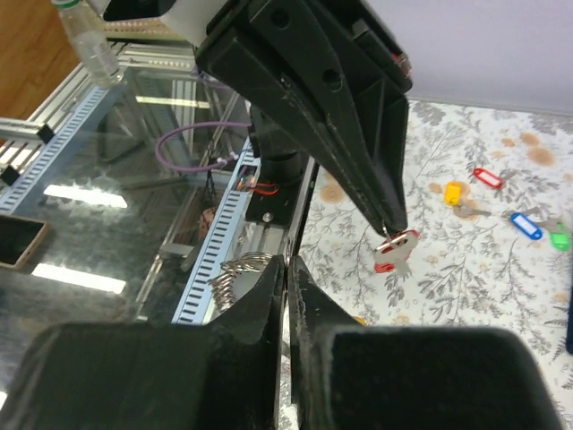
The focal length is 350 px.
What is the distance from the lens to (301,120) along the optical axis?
168 millimetres

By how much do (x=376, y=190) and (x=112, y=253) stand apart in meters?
0.47

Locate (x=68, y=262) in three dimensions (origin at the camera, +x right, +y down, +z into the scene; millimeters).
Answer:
(-326, 63, 511)

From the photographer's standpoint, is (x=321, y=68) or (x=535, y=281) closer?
(x=321, y=68)

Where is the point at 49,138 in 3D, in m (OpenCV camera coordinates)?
(-0.456, -0.153, 0.658)

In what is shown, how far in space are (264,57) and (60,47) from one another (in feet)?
7.38

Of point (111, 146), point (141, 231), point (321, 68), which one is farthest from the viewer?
point (111, 146)

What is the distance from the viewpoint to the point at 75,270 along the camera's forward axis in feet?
1.65

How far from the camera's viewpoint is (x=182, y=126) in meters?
0.67

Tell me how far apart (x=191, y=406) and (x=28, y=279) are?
60.0 centimetres

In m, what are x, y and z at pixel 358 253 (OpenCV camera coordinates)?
(0.097, 0.048, 0.496)

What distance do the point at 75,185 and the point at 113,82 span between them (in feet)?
0.90

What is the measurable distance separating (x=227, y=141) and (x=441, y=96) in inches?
17.63

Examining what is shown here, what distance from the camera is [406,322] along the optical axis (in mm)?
438

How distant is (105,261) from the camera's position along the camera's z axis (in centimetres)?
50.9

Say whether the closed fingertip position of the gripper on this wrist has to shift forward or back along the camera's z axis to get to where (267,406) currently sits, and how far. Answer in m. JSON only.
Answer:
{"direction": "back", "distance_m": 0.085}

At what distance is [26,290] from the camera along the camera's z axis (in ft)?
1.60

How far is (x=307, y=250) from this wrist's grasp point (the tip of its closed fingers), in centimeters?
35.5

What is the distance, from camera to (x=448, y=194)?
0.54m

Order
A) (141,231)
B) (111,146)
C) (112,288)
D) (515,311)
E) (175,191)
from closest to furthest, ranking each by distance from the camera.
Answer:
1. (515,311)
2. (112,288)
3. (141,231)
4. (175,191)
5. (111,146)

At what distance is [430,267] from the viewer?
478mm

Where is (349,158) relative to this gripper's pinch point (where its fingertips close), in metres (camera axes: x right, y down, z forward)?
(0.029, -0.047, 0.017)

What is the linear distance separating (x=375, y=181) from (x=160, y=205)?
1.528 feet

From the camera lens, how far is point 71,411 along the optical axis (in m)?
0.03

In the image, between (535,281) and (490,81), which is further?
(490,81)

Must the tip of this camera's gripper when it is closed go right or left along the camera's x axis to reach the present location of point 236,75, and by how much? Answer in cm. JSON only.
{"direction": "left", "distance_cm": 2.3}

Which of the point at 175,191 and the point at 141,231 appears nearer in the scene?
the point at 141,231
